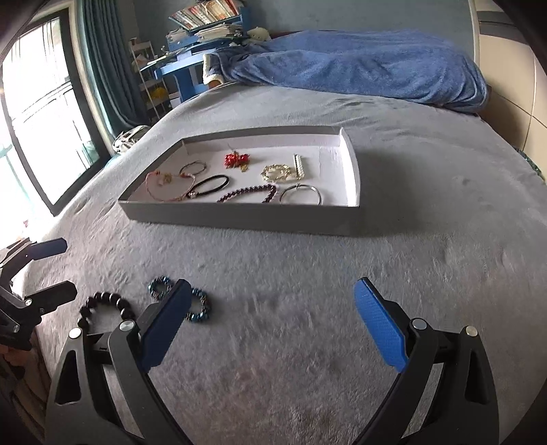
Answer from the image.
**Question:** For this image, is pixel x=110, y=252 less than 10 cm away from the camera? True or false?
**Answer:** false

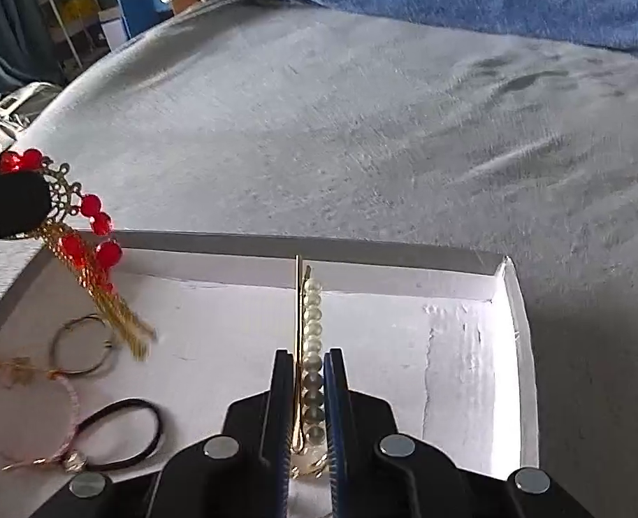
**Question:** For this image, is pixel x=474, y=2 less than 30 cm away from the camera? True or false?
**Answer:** false

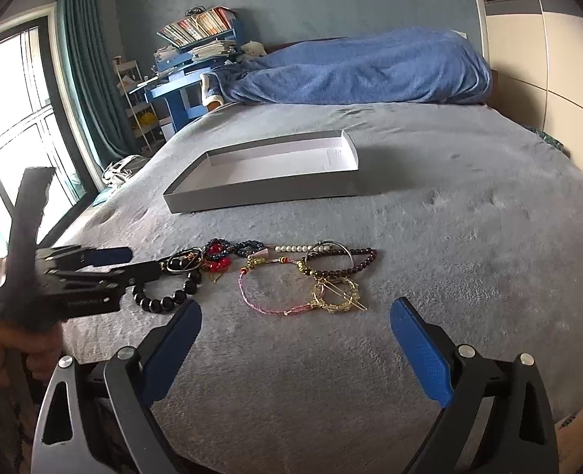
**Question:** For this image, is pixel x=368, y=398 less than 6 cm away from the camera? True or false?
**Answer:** false

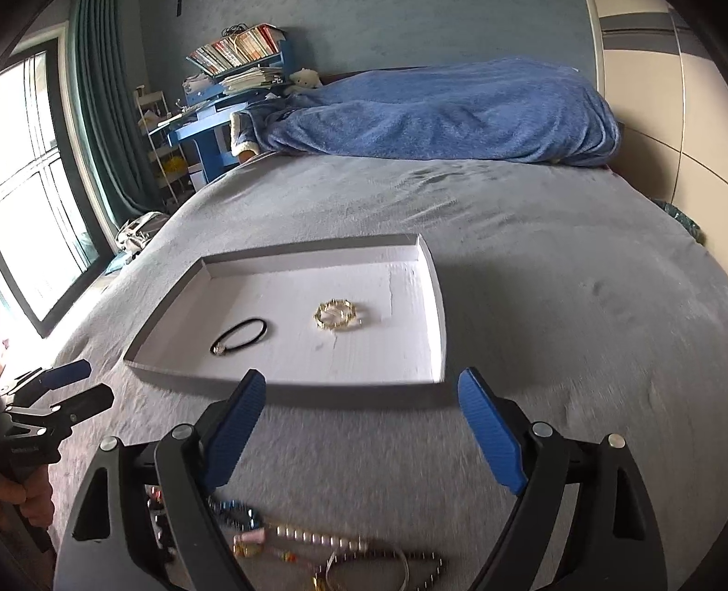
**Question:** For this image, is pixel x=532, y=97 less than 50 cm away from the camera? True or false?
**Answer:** false

